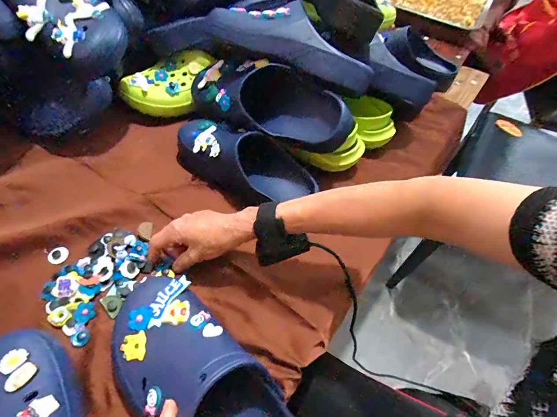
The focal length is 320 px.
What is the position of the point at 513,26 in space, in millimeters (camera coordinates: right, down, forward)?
(895, -695, 1222)

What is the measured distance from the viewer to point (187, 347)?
0.326 meters

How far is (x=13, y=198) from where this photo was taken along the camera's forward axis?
0.493 m

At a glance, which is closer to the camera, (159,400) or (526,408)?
(526,408)

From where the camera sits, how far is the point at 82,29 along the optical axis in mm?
459

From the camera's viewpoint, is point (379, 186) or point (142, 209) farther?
point (142, 209)

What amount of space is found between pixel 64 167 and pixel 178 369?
1.319 ft

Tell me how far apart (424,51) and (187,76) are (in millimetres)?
569

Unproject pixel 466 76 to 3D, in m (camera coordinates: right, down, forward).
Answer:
(0.459, -0.322, 0.783)

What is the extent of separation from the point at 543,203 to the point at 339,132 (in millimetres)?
316

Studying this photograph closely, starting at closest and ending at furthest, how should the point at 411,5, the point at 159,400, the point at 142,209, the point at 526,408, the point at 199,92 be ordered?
the point at 526,408
the point at 159,400
the point at 142,209
the point at 199,92
the point at 411,5

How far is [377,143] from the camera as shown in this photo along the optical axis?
0.584 m

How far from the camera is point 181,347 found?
32.8 cm

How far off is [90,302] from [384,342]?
34.17 inches

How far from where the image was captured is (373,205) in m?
0.332

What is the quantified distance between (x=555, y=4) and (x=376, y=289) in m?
1.200

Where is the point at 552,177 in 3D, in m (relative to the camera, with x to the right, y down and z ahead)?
(0.776, -0.088, 0.908)

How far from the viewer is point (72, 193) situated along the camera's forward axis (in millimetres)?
510

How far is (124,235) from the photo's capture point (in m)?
0.461

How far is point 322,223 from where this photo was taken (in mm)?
359

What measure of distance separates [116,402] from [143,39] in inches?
22.58

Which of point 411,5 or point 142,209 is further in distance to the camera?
point 411,5

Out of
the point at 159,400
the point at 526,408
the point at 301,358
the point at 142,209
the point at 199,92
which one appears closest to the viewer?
the point at 526,408
